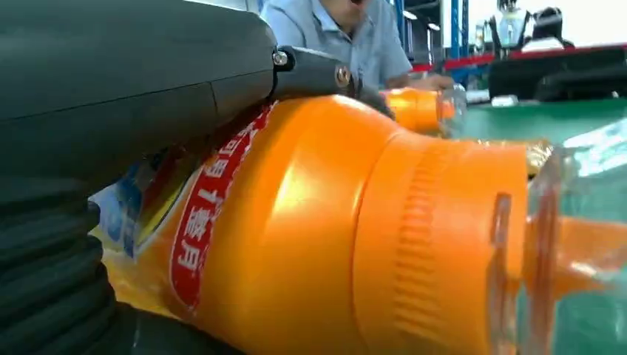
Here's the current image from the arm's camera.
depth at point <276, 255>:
8.5 cm
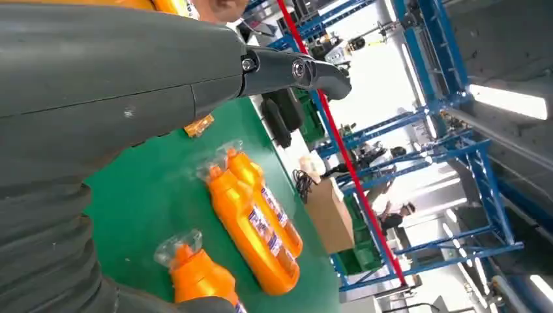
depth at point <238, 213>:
48.7 cm
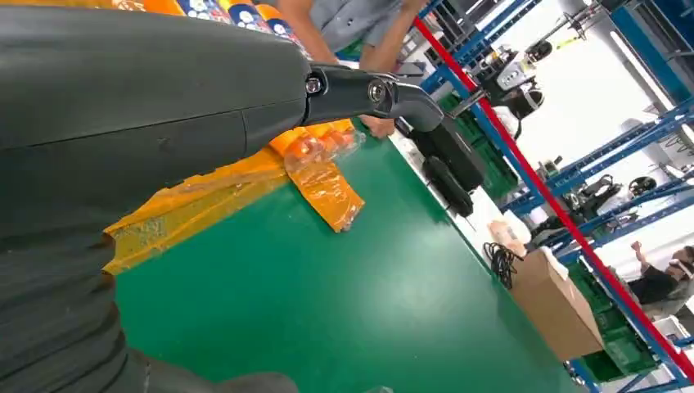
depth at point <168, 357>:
26.6 cm
